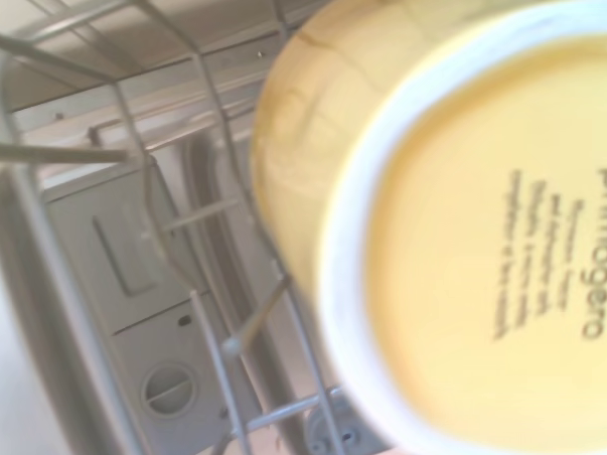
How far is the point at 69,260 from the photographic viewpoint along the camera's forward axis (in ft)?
1.317

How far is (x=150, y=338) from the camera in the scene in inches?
16.24

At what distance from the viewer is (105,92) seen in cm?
42.4

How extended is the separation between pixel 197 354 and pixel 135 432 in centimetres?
6.5

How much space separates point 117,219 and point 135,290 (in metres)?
0.049

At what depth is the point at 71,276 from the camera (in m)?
0.402

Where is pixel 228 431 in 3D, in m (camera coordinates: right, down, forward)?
(-0.053, 0.144, 0.426)

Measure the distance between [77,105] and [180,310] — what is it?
157mm

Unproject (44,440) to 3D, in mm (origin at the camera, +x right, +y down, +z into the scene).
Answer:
(-167, 138, 393)

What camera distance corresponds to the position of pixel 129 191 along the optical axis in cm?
41.1

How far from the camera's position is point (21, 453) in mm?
391

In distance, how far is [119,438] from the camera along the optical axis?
410mm

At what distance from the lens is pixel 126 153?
0.414 meters

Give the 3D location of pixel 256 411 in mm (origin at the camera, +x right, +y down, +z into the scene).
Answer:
(-35, 136, 446)

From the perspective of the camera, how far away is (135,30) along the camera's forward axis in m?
0.440

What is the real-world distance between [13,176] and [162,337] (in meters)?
0.143

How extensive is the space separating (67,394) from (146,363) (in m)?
0.052

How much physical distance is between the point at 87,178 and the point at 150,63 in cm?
10.1
